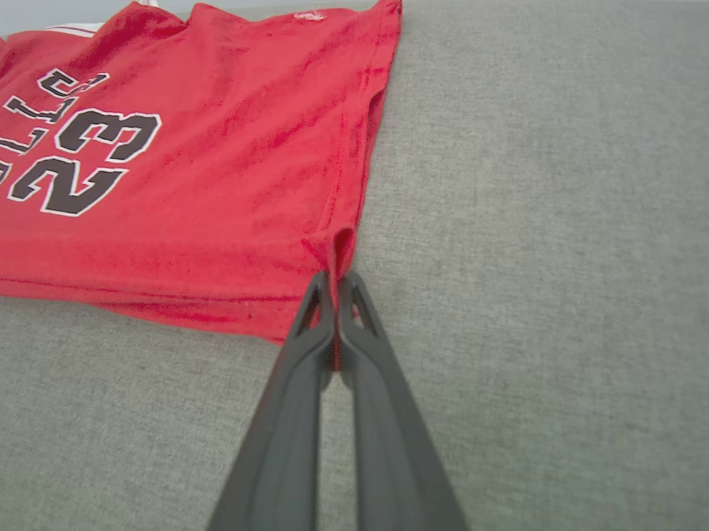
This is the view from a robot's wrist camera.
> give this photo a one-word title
jersey
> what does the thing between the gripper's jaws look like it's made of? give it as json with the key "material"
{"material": "fabric"}
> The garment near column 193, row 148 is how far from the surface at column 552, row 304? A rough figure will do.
211 millimetres.
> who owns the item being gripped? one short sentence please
i can't tell who owns it from the photo.
